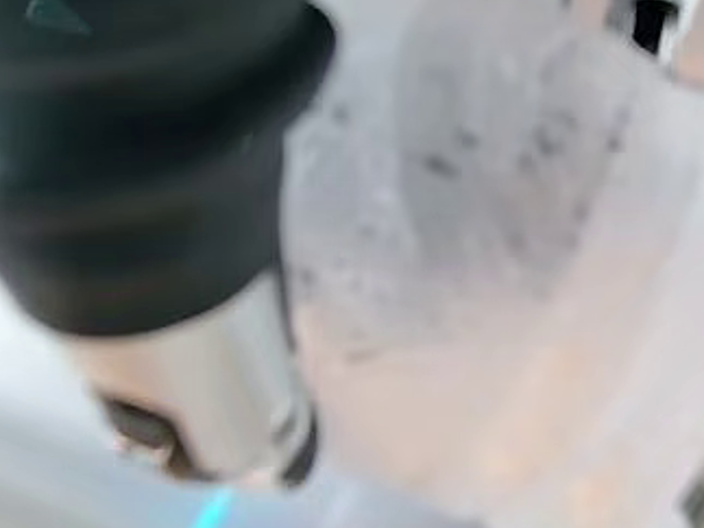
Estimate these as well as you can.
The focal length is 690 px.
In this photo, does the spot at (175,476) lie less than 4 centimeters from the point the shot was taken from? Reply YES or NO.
NO

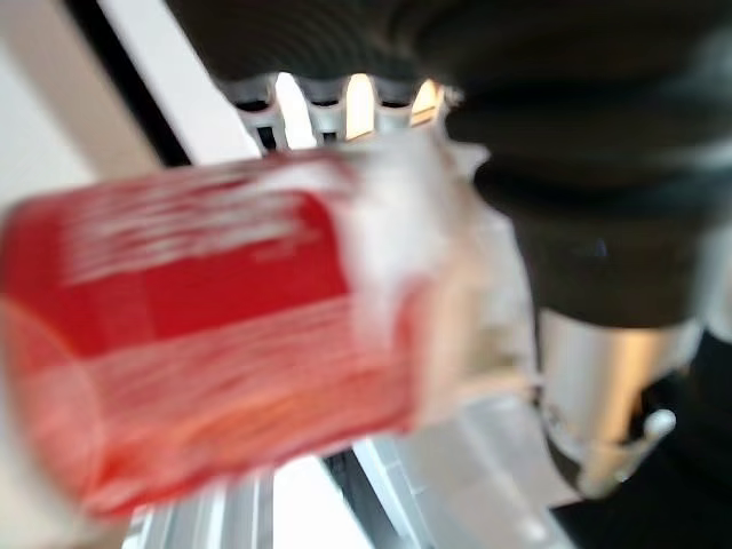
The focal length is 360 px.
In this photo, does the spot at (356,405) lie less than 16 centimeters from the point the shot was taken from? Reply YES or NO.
YES

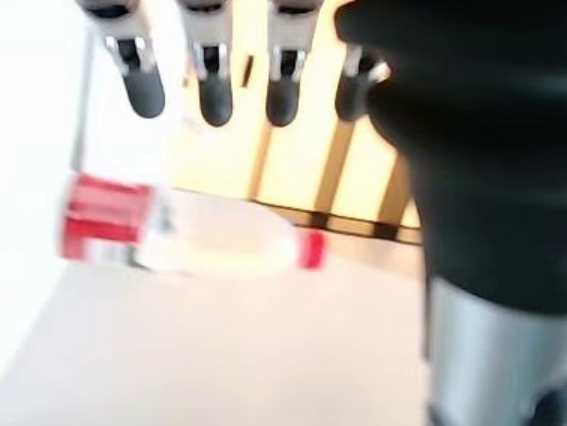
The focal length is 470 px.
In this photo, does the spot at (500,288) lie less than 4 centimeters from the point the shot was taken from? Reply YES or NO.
NO

